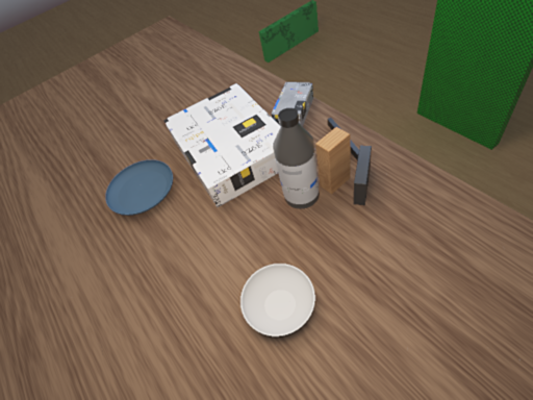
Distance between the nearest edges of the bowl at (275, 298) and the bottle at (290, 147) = 12.8 cm
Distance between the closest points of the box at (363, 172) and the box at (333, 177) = 1.4 cm
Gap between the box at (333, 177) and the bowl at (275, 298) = 17.2 cm
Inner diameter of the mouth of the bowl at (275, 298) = 10.7 cm
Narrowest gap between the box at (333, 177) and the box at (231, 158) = 7.8 cm
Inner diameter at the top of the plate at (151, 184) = 14.2 cm
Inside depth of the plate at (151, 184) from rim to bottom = 1.5 cm
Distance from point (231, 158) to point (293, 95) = 22.8 cm
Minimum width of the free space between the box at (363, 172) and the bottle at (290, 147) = 6.4 cm
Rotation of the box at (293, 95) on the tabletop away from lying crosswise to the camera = 72°
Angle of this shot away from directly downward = 39°
